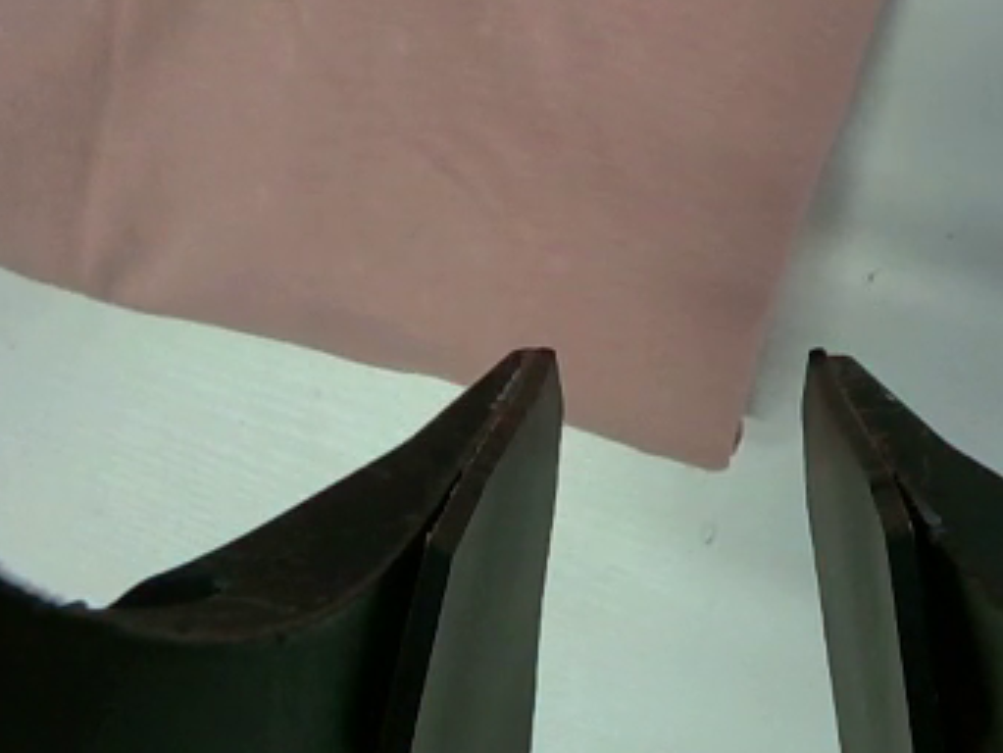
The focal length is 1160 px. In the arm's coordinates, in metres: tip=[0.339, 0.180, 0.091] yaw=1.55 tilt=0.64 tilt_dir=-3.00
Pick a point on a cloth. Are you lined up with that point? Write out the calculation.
Cloth: at (395, 1)
Going straight down, the gripper lands at: (734, 223)
Offset right in the image: about -0.066 m
Offset up in the image: about 0.045 m
Image right, in the arm's axes = (cos(yaw), sin(yaw)) = (cos(1.55), sin(1.55)) = (0.021, 1.000)
Image up, in the arm's axes = (-sin(yaw), cos(yaw)) = (-1.000, 0.021)
Move = offset right * image right + offset up * image up = -0.066 * (0.021, 1.000) + 0.045 * (-1.000, 0.021) = (-0.046, -0.065) m
New position = tip + move = (0.339, 0.180) + (-0.046, -0.065) = (0.293, 0.115) m
Distance to move = sqrt((-0.046)^2 + (-0.065)^2) = 0.080 m
Lined up (within 0.02 m)? 0.080 >= 0.02, so no
